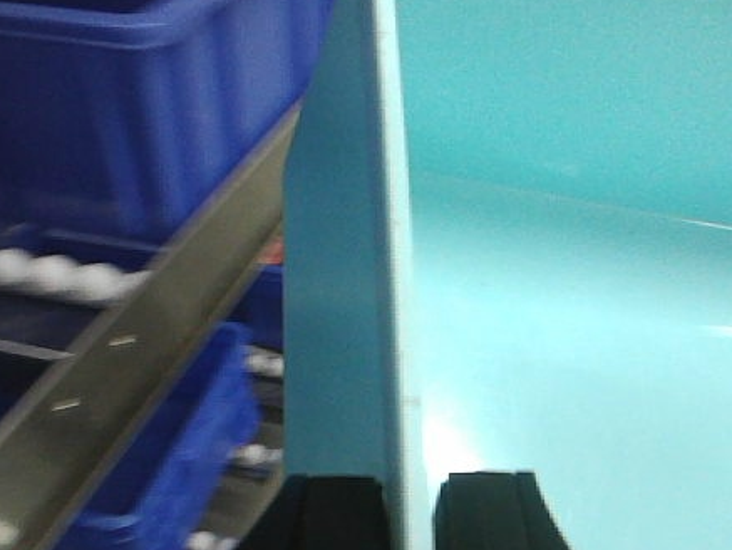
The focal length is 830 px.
Camera distance of the spot at x=366, y=379?
=> ~12.9 cm
the depth at the blue bin at x=665, y=342?
=> ~25.4 cm
Tell me how far it is between the spot at x=659, y=36 and the blue bin at x=665, y=342.
=> ~9.2 cm
Estimate the camera's range to the spot at x=238, y=118.
=> ~62.6 cm
Compared with the spot at x=659, y=36, is the spot at x=352, y=116 farther from the camera? (yes/no)
=> No
Next, the distance between the spot at x=238, y=118 and the spot at x=665, y=113.
=> ~42.2 cm
Give the depth of the spot at x=329, y=327 relative to the camera.
=> ~16.8 cm
How far is the spot at x=84, y=207 from me, looking through this camera?
=> ~57.6 cm
